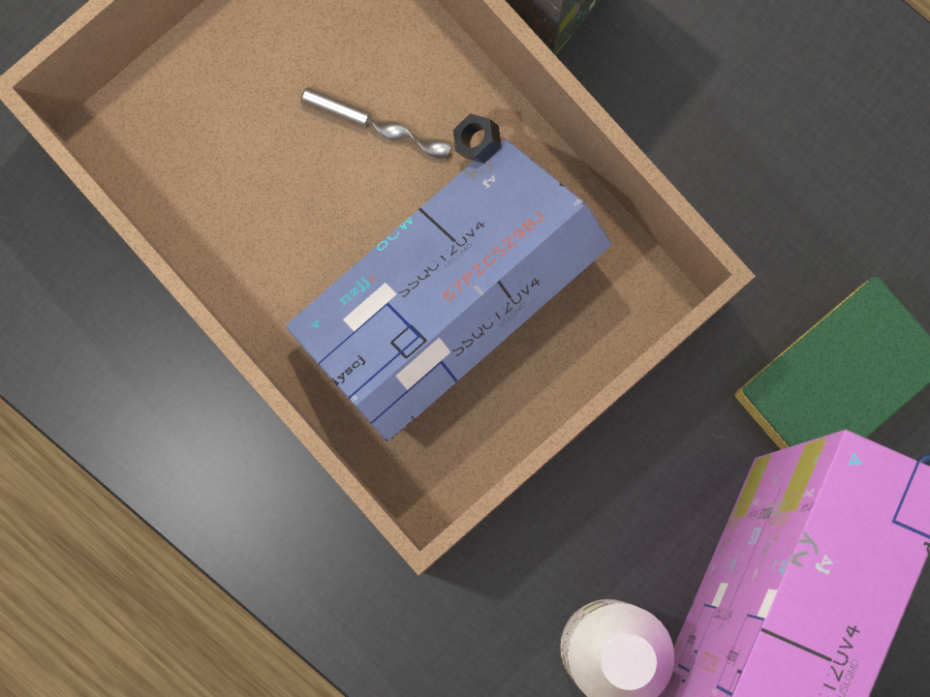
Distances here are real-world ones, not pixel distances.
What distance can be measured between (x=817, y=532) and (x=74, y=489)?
1.270 m

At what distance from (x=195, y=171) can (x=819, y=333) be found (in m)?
0.408

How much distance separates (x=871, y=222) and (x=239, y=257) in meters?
0.405

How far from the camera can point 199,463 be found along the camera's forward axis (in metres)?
1.261

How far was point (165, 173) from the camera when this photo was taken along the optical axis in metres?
1.277

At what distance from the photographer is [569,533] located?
125.7 cm

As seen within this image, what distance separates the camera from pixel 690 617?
4.046 feet

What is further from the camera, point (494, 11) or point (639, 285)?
point (639, 285)

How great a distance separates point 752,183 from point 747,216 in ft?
0.071

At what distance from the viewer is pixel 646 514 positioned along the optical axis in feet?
4.126

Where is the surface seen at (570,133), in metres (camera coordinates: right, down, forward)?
(0.066, -0.135, 1.244)

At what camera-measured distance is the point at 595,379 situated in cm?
126.3

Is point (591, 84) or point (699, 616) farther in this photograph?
point (591, 84)

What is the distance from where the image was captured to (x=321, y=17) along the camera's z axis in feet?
4.223

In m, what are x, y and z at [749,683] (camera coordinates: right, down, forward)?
(0.135, 0.159, 0.944)

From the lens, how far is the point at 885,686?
1247mm
